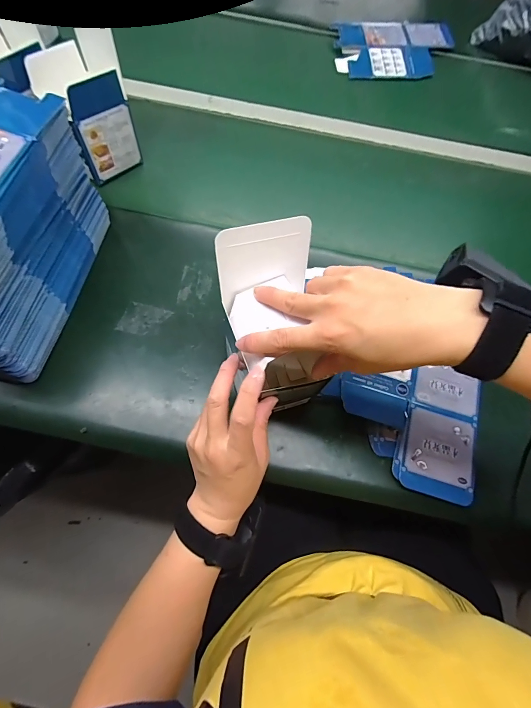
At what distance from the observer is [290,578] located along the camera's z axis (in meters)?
0.387

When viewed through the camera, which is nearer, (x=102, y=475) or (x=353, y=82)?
(x=353, y=82)

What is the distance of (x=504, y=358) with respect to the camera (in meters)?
0.190

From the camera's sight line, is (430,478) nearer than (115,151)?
Yes

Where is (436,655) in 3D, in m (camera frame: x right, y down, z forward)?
(0.101, 0.178, 0.197)

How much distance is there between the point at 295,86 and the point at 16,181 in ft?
1.852

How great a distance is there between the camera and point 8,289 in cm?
32.1

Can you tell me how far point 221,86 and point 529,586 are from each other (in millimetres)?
1441

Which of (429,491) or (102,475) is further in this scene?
(102,475)

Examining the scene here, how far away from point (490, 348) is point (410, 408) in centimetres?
20.6

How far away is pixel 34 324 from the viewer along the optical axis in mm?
361

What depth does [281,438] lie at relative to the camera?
1.237 ft

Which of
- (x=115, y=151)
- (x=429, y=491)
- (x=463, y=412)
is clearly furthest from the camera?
(x=115, y=151)

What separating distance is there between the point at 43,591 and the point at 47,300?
3.074ft

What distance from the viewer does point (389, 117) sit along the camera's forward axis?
0.647m

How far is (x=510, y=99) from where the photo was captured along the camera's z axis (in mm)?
675

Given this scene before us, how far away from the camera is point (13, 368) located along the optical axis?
347 millimetres

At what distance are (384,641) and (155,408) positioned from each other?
287 mm

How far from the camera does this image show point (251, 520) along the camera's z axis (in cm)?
32.9

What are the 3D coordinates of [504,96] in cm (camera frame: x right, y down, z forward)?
(48.4, -52.0, 67.5)

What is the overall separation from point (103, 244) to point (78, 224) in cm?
5.1

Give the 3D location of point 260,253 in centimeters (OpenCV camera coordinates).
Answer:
(-0.4, -8.4, 28.0)

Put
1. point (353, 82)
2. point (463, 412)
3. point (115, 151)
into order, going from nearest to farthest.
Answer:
1. point (463, 412)
2. point (115, 151)
3. point (353, 82)
